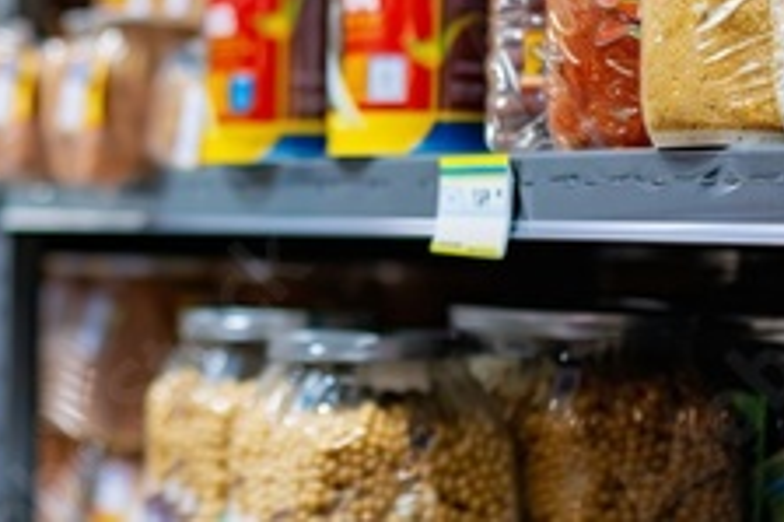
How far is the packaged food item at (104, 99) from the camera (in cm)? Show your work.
Opposite edges: (113, 18), (113, 187)
Physical span ≈ 14.2 cm
Span in the image = 187 - 18 = 169 px
Focal length ≈ 1650 px
Distance from the camera = focal length * physical span / span in the image = 1650 * 14.2 / 169 = 138.6 cm
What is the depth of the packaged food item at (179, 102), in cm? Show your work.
Opposite edges: (188, 38), (168, 168)
Physical span ≈ 10.4 cm
Span in the image = sqrt((188 - 168)^2 + (168 - 38)^2) = 132 px
Distance from the camera = focal length * physical span / span in the image = 1650 * 10.4 / 132 = 130.0 cm
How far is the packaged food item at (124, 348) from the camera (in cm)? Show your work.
Opposite edges: (123, 254), (123, 451)
Physical span ≈ 19.5 cm
Span in the image = 451 - 254 = 197 px
Distance from the camera = focal length * physical span / span in the image = 1650 * 19.5 / 197 = 163.3 cm
